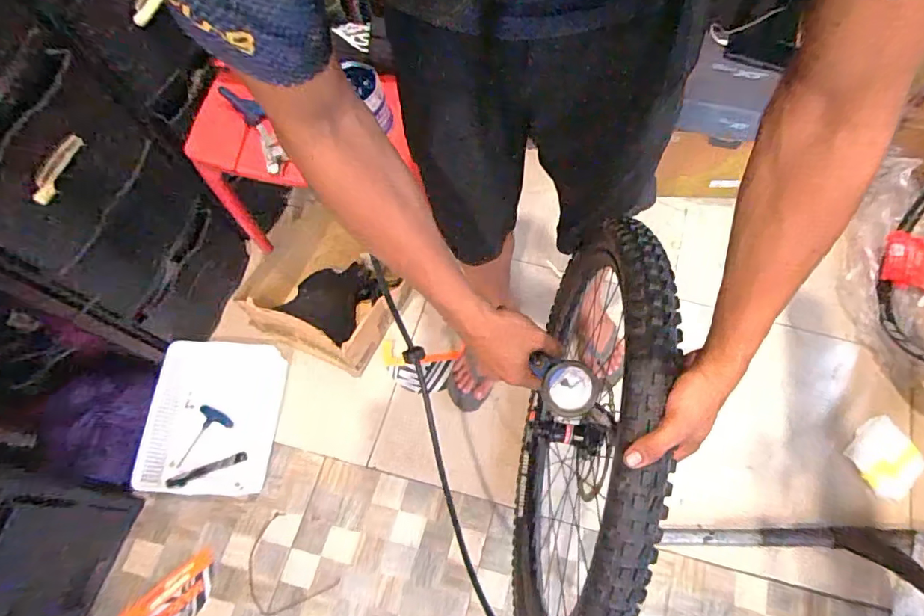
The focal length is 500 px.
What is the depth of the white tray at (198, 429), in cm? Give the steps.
Opposite edges: (130, 487), (278, 350)
True size ~ 45.7 cm
Size in the image = sqrt((278 - 130)**2 + (487 - 350)**2) = 202 px
Depth = focal length * true size / size in the image = 500 * 45.7 / 202 = 113.1 cm
